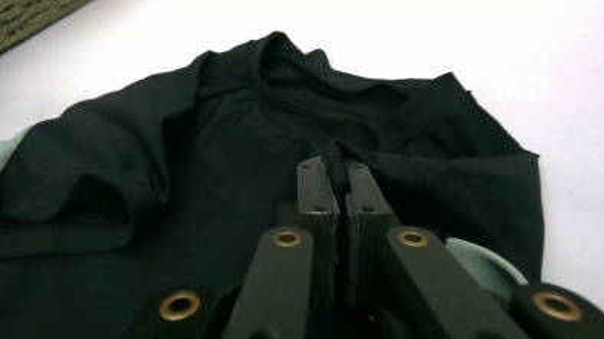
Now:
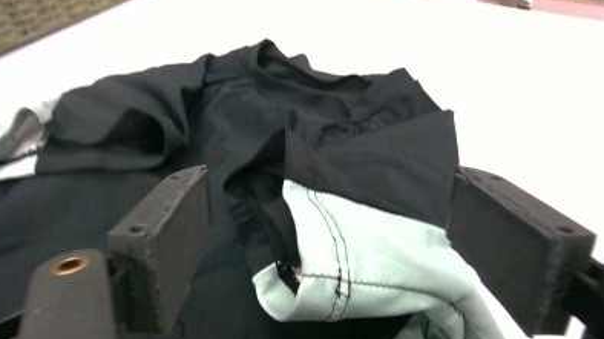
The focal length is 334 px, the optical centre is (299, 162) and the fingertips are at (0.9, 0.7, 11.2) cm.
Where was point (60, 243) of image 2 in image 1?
out of view
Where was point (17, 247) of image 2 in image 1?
out of view
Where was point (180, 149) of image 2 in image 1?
[159, 210]
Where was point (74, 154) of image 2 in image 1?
[25, 233]
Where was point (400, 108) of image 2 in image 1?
[446, 134]
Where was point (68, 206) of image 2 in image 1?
[20, 301]
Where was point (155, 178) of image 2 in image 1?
[125, 259]
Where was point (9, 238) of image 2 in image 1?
out of view
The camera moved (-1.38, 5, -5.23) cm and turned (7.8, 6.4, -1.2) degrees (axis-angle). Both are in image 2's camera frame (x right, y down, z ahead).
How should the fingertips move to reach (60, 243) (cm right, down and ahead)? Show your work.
Same point in image 1: out of view, so can't triangulate
Depth ≈ 16.1 cm
Right of the camera = (x − centre x) × depth / focal length = (60 − 299) × 16.1 / 334 = -11.5 cm
Down from the camera = (y − centre y) × depth / focal length = (243 − 162) × 16.1 / 334 = 3.9 cm
Offset = (right, down, depth) − fingertips = (-11.5, 3.9, 16.1) − (0.9, 0.7, 11.2) = (-12.4, 3.2, 4.9) cm
If I closed now, would that point be between the fingertips? no
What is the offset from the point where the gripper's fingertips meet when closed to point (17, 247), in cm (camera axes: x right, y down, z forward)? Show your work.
Same point in image 1: out of view, so can't triangulate
Depth ≈ 15.9 cm
Right of the camera ≈ -13.6 cm
Down from the camera ≈ 4.1 cm
Offset = (right, down, depth) − fingertips = (-13.6, 4.1, 15.9) − (0.9, 0.7, 11.2) = (-14.5, 3.4, 4.7) cm
If I closed now, would that point be between the fingertips? no
